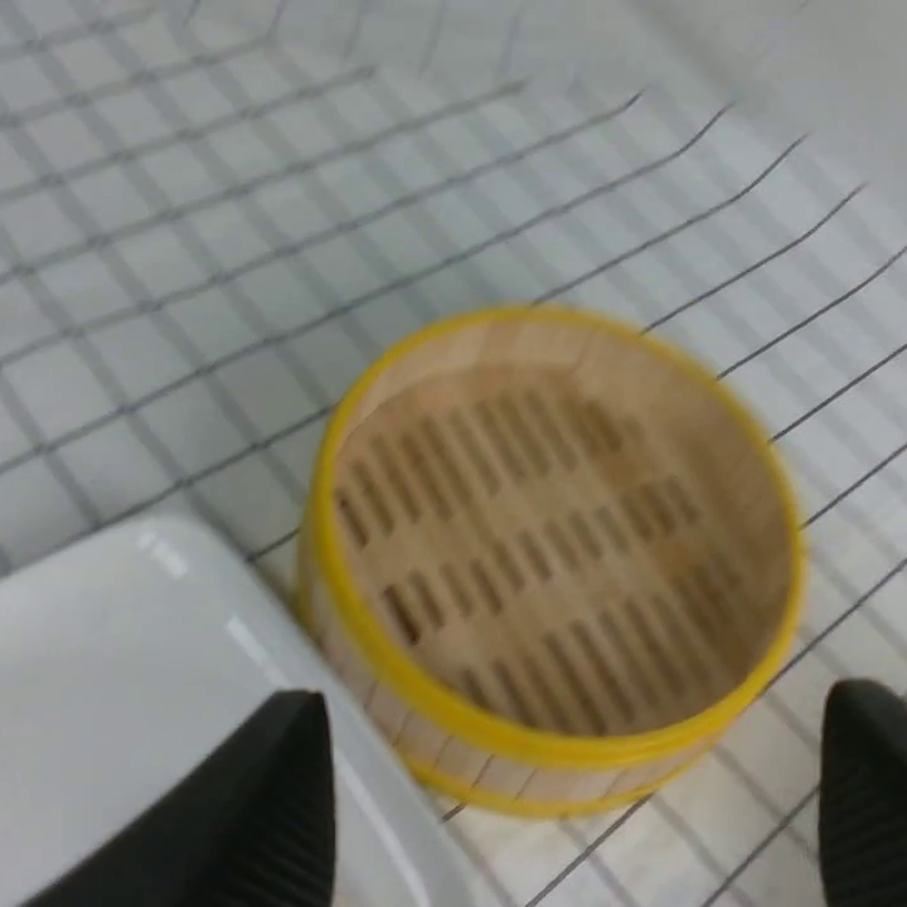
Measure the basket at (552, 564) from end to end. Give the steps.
Actual size ≈ 22.1 cm
Endpoints: (395, 348), (702, 752)
Size in pixels = √((702 − 395)² + (752 − 348)²) = 507 px
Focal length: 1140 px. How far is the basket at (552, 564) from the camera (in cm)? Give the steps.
Distance = focal length × actual size ÷ size in pixels = 1140 × 22.1 ÷ 507 = 49.7 cm
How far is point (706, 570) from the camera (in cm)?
53.9
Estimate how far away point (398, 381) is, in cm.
53.3
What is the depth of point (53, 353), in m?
0.545
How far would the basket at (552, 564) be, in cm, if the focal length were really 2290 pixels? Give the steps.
Distance = focal length × actual size ÷ size in pixels = 2290 × 22.1 ÷ 507 = 99.8 cm
